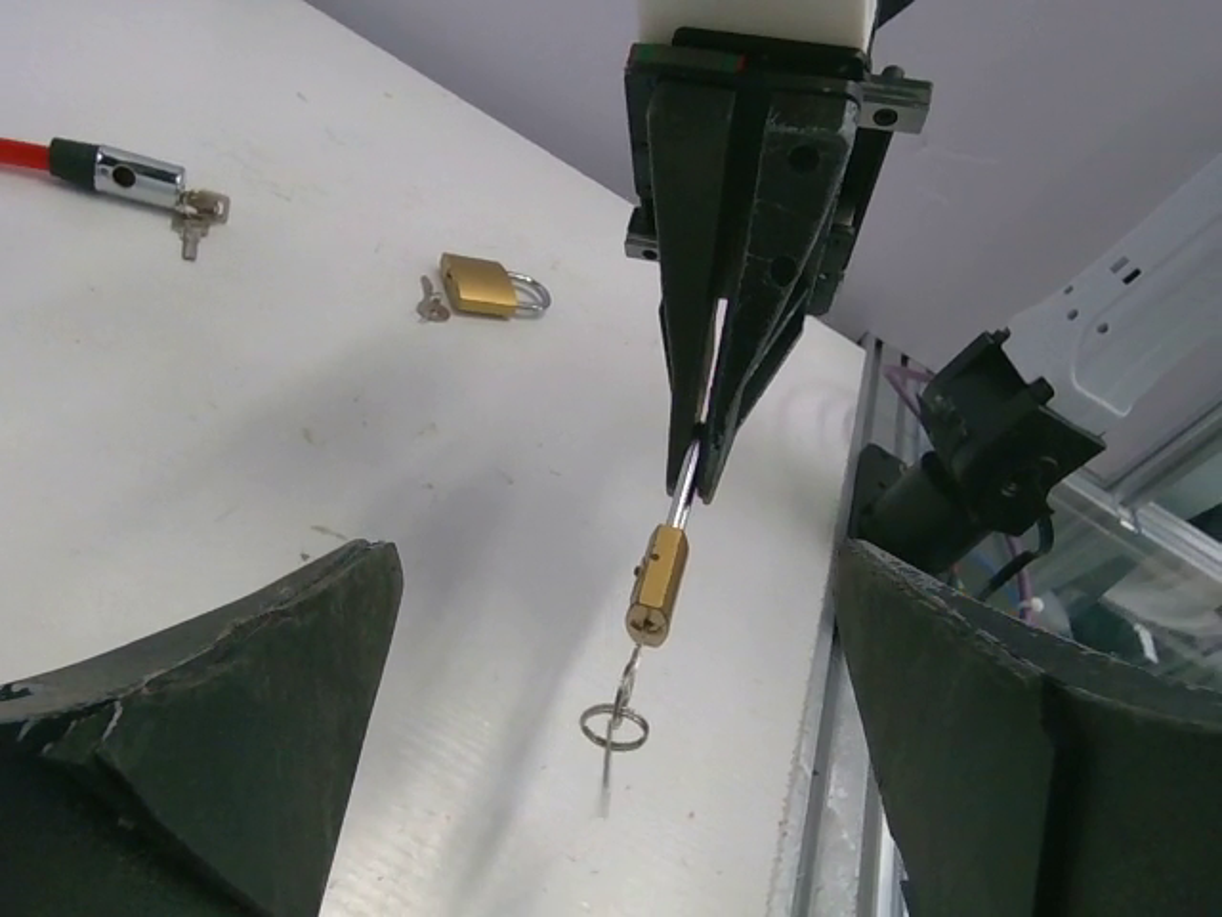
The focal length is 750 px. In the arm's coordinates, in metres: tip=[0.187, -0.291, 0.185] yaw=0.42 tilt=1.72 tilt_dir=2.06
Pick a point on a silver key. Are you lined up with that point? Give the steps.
Silver key: at (430, 310)
Where the gripper would land if it went straight down: (413, 862)
Error right in the image ≈ -0.060 m, ignoring height (the point only appears right of the landing spot because of the viewpoint)
Error up in the image ≈ 0.305 m
Image right, in the arm's axes = (cos(yaw), sin(yaw)) = (cos(0.42), sin(0.42)) = (0.913, 0.408)
Image up, in the arm's axes = (-sin(yaw), cos(yaw)) = (-0.408, 0.913)
Move = error right × image right + error up × image up = -0.060 × (0.913, 0.408) + 0.305 × (-0.408, 0.913) = (-0.179, 0.254) m
New position = tip + move = (0.187, -0.291) + (-0.179, 0.254) = (0.008, -0.037) m
Length of the move = √((-0.179)² + 0.254²) = 0.311 m
Lined up (within 0.02 m)? 0.311 ≥ 0.02, so no
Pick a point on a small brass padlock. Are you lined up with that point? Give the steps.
Small brass padlock: at (482, 287)
Where the gripper would land if it went straight down: (413, 862)
Error right in the image ≈ -0.034 m, ignoring height (the point only appears right of the landing spot because of the viewpoint)
Error up in the image ≈ 0.328 m
Image right, in the arm's axes = (cos(yaw), sin(yaw)) = (cos(0.42), sin(0.42)) = (0.913, 0.408)
Image up, in the arm's axes = (-sin(yaw), cos(yaw)) = (-0.408, 0.913)
Move = error right × image right + error up × image up = -0.034 × (0.913, 0.408) + 0.328 × (-0.408, 0.913) = (-0.165, 0.286) m
New position = tip + move = (0.187, -0.291) + (-0.165, 0.286) = (0.022, -0.005) m
Length of the move = √((-0.165)² + 0.286²) = 0.330 m
Lined up (within 0.02 m)? 0.330 ≥ 0.02, so no
